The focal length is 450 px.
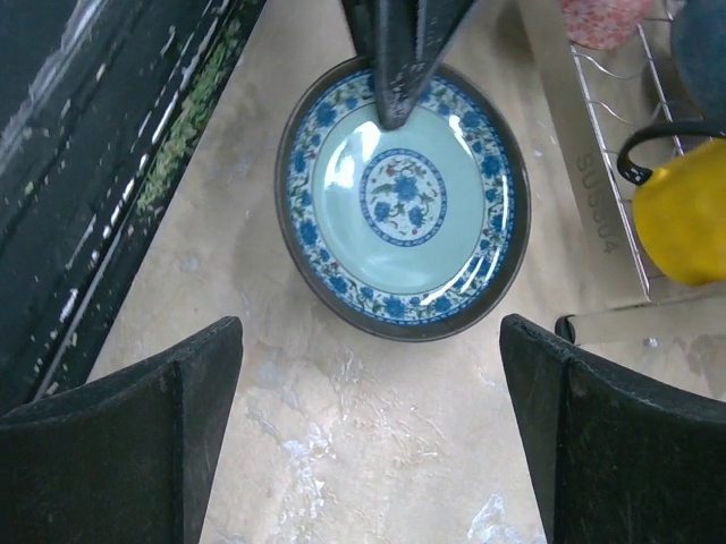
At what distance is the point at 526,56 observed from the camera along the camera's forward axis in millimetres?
374

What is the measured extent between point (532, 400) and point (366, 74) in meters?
0.178

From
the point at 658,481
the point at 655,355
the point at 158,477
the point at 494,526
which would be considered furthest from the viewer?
the point at 655,355

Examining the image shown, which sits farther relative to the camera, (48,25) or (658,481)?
(48,25)

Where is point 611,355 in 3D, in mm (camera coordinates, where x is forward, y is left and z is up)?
(334, -182, -58)

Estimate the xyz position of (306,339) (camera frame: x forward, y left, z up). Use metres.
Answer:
(0.264, 0.038, -0.036)

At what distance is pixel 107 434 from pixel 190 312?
18.1 cm

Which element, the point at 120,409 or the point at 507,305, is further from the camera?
the point at 507,305

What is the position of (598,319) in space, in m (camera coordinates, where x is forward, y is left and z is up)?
(0.291, -0.150, -0.027)

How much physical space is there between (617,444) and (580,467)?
0.018 metres

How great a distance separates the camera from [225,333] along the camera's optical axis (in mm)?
135

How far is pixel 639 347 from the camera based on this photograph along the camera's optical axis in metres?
0.344

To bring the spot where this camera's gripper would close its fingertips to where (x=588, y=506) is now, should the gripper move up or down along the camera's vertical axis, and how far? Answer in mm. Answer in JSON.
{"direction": "down", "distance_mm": 31}

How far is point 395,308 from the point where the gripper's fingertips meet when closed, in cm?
8.2

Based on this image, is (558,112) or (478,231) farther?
(558,112)

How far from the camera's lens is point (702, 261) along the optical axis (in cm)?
27.1

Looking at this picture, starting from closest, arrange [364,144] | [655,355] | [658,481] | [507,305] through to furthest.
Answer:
[658,481], [364,144], [507,305], [655,355]

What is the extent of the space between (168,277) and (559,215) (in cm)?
28.3

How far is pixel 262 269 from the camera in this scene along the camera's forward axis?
265 millimetres

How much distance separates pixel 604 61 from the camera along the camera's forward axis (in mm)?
337

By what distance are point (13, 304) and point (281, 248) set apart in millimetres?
138

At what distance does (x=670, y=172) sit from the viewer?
0.916 ft

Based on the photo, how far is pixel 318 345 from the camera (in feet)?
0.872

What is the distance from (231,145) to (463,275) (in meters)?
0.162

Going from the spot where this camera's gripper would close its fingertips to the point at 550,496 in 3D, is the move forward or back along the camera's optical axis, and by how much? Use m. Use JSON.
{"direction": "back", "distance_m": 0.041}

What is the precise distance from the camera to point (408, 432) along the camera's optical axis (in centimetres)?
27.1

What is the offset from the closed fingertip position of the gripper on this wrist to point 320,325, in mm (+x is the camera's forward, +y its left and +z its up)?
(119, 29, -13)
